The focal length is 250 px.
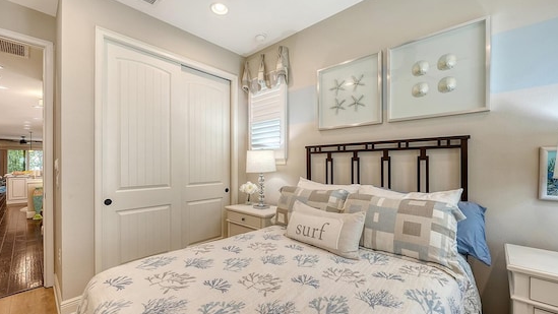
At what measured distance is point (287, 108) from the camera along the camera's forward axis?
287cm

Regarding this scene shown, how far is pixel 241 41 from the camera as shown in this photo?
9.74ft

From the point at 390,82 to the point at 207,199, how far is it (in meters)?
2.29

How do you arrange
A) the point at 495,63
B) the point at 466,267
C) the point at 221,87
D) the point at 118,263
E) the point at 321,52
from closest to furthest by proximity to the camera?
1. the point at 466,267
2. the point at 495,63
3. the point at 118,263
4. the point at 321,52
5. the point at 221,87

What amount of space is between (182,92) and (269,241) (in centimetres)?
190

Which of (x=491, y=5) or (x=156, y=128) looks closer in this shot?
(x=491, y=5)

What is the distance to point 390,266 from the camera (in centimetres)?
134

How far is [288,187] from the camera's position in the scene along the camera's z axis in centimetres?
225

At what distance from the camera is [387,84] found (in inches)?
83.5

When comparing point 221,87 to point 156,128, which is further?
point 221,87

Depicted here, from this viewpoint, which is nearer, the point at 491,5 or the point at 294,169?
the point at 491,5

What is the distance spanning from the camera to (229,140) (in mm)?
3253

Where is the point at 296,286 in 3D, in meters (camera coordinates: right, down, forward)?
(0.08, 0.59, 1.12)

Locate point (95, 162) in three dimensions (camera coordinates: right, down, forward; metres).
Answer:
(-1.56, 0.05, 2.05)

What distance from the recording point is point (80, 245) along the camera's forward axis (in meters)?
1.98

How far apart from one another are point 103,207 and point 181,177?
777 millimetres

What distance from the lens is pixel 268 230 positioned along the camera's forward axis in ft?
6.68

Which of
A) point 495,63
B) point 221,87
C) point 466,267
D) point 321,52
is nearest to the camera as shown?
point 466,267

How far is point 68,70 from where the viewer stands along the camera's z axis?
194cm

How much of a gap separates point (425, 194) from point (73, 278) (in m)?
2.74

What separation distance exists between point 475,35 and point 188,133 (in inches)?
103

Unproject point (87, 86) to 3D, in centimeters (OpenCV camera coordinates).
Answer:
(-160, -58, 204)

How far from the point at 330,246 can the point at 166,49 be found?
8.11 feet
